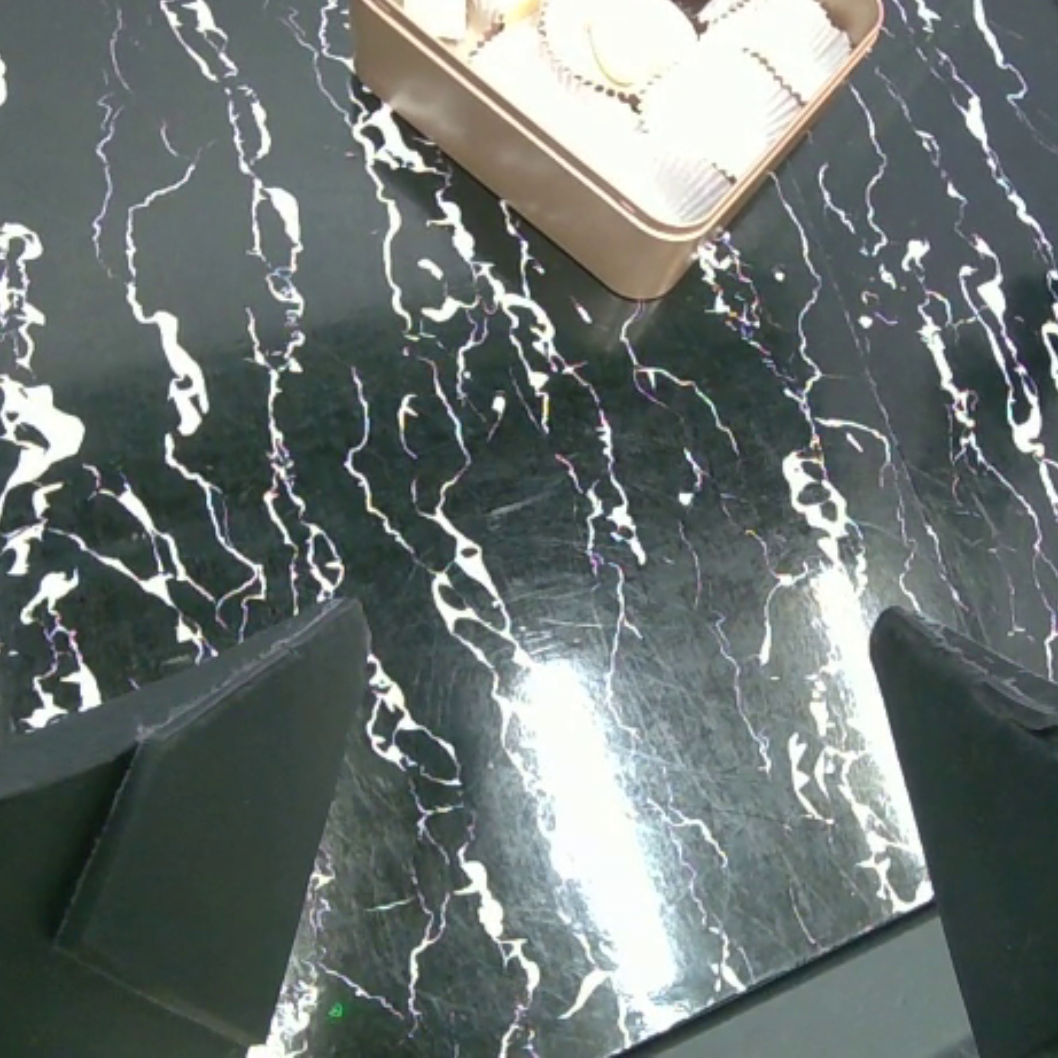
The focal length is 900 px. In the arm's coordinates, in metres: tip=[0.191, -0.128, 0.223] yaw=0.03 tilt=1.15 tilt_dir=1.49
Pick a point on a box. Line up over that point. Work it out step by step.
Box: at (563, 175)
Going straight down, the gripper lands at: (484, 707)
Offset right in the picture ≈ 0.013 m
Offset up in the picture ≈ 0.208 m
Picture right, in the arm's axes = (cos(yaw), sin(yaw)) = (cos(0.03), sin(0.03)) = (1.000, 0.030)
Picture up, in the arm's axes = (-sin(yaw), cos(yaw)) = (-0.030, 1.000)
Move = offset right × picture right + offset up × picture up = 0.013 × (1.000, 0.030) + 0.208 × (-0.030, 1.000) = (0.007, 0.208) m
Target = tip + move = (0.191, -0.128) + (0.007, 0.208) = (0.198, 0.080) m
Length of the move = √(0.007² + 0.208²) = 0.208 m
Lined up before the move (within 0.02 m)? 0.208 ≥ 0.02, so no
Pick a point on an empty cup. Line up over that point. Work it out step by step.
Empty cup: at (714, 125)
Going straight down, the gripper lands at: (484, 707)
Offset right in the picture ≈ 0.085 m
Offset up in the picture ≈ 0.261 m
Picture right, in the arm's axes = (cos(yaw), sin(yaw)) = (cos(0.03), sin(0.03)) = (1.000, 0.030)
Picture up, in the arm's axes = (-sin(yaw), cos(yaw)) = (-0.030, 1.000)
Move = offset right × picture right + offset up × picture up = 0.085 × (1.000, 0.030) + 0.261 × (-0.030, 1.000) = (0.077, 0.264) m
Target = tip + move = (0.191, -0.128) + (0.077, 0.264) = (0.268, 0.136) m
Length of the move = √(0.077² + 0.264²) = 0.275 m
Lined up before the move (within 0.02 m)? 0.275 ≥ 0.02, so no
